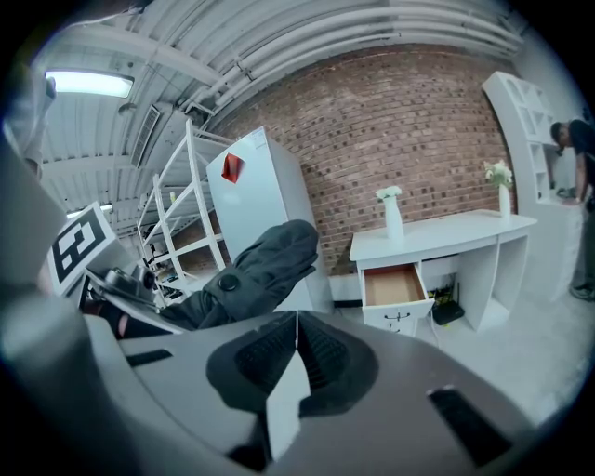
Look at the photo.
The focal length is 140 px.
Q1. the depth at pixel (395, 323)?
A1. 66.6 centimetres

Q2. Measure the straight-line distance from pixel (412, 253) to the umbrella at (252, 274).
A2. 67.0 centimetres

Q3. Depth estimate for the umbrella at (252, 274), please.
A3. 11.6 centimetres

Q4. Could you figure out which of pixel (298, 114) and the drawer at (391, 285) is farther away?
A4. pixel (298, 114)

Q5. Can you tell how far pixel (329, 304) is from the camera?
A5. 121.2 centimetres

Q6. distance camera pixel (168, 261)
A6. 246.4 centimetres

